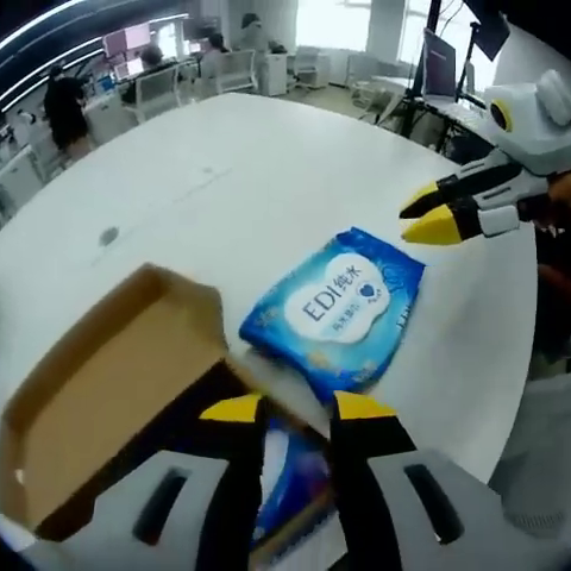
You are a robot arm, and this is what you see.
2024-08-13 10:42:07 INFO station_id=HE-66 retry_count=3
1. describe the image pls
A gripper with yellow-tipped fingers is over an open cardboard box on a white table, with a blue EDI packet beside it, a second gripper at the right and people at desks behind.
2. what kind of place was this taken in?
It looks like an open office or lab with desks, chairs and people in the background.
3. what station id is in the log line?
The station id is HE-66.
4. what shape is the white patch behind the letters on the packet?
Cloud-like, with rounded lobes
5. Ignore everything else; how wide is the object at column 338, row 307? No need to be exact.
Something like 6 centimeters.
